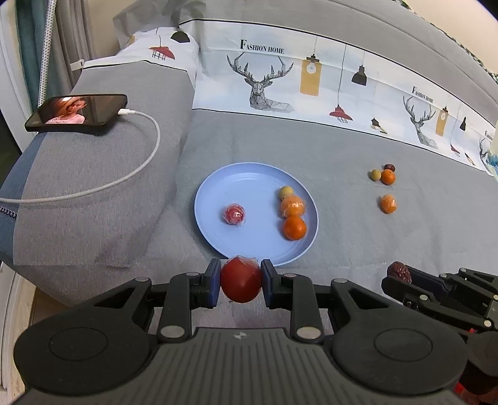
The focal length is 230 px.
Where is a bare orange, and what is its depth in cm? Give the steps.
Position in the image: (294, 228)
Endpoints: (282, 228), (307, 228)
Size in pixels = 307 − 282 = 25 px
Real size ≈ 3.9 cm
Depth = focal length × real size ÷ size in pixels = 230 × 3.9 ÷ 25 = 35.9 cm
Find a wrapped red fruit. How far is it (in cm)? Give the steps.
Position in the image: (234, 214)
Endpoints: (223, 213), (245, 215)
Size in pixels = √((245 − 223)² + (215 − 213)²) = 22 px
Real size ≈ 3.3 cm
Depth = focal length × real size ÷ size in pixels = 230 × 3.3 ÷ 22 = 34.5 cm
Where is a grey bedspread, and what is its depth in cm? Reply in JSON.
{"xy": [342, 218], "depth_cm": 40.4}
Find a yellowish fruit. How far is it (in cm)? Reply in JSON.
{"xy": [285, 192], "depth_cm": 39.3}
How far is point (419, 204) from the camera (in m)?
0.453
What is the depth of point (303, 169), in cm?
46.9
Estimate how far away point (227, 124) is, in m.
0.524
